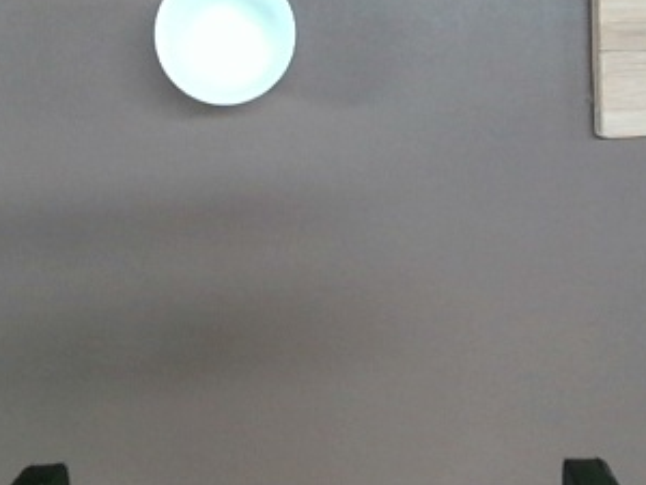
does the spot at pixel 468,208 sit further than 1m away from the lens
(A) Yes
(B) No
(B)
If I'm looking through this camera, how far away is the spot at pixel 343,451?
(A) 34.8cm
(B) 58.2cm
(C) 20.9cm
(B)
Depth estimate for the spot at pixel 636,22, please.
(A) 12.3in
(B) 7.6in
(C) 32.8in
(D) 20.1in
(D)
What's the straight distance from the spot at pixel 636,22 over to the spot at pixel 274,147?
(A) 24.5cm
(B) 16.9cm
(A)
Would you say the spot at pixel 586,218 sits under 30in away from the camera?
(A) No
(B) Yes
(B)
